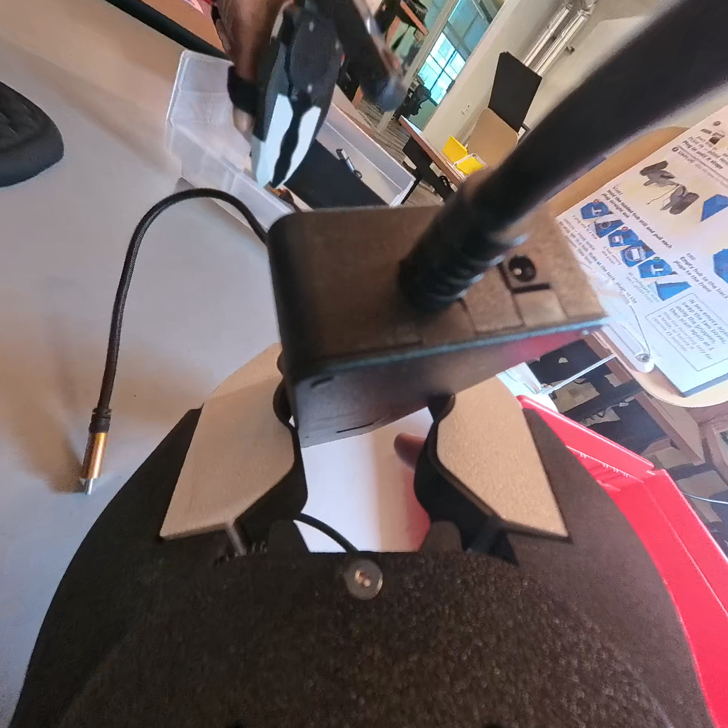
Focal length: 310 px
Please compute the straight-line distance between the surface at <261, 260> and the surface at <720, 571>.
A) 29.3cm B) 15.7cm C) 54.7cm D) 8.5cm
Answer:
C
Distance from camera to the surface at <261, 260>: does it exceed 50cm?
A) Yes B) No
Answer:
B
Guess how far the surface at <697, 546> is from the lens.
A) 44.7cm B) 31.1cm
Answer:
B
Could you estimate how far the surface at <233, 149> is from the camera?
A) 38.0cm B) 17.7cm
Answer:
A
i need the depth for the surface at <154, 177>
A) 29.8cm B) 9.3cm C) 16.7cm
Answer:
A
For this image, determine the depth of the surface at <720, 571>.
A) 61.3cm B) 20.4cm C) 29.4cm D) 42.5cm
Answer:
C
